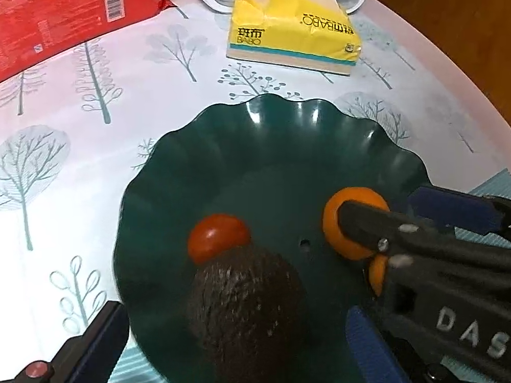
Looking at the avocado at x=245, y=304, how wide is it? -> I'd estimate 54 millimetres.
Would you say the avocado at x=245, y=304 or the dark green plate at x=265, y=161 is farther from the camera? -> The dark green plate is the more distant one.
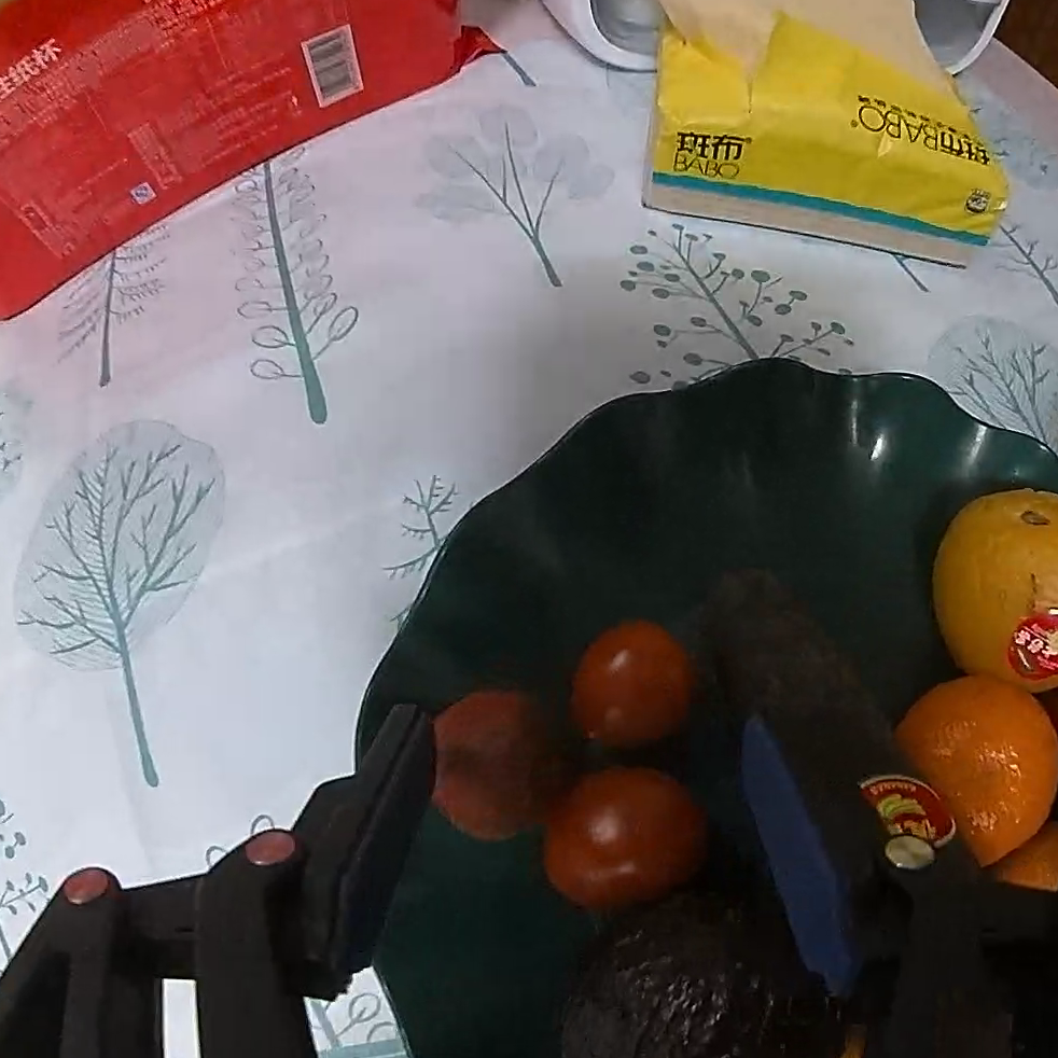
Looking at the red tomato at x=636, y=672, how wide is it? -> I'd estimate 26 millimetres.
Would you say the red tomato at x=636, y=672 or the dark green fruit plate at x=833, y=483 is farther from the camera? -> The dark green fruit plate is the more distant one.
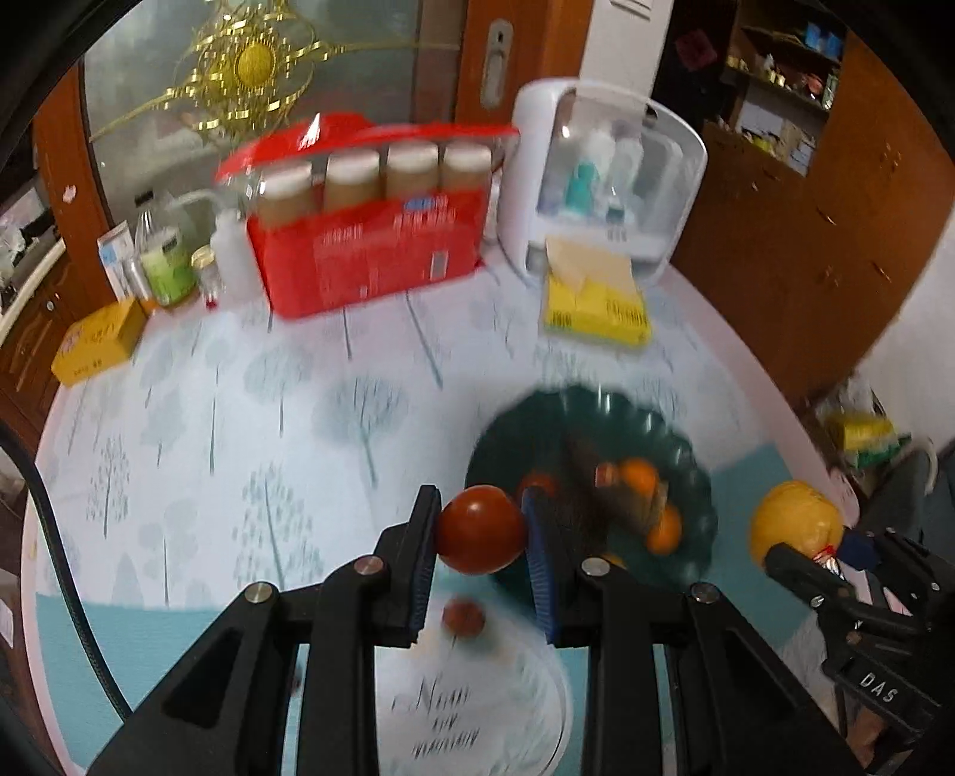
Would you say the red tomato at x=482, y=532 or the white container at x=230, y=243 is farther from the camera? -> The white container is the more distant one.
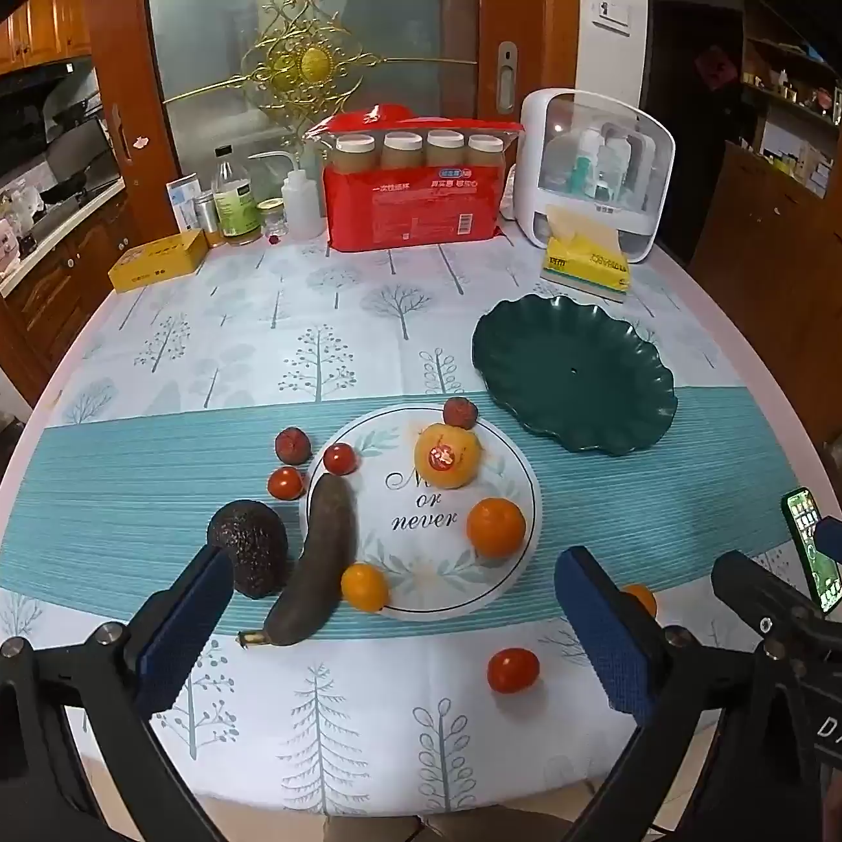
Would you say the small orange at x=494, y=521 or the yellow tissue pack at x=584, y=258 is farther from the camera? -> The yellow tissue pack is the more distant one.
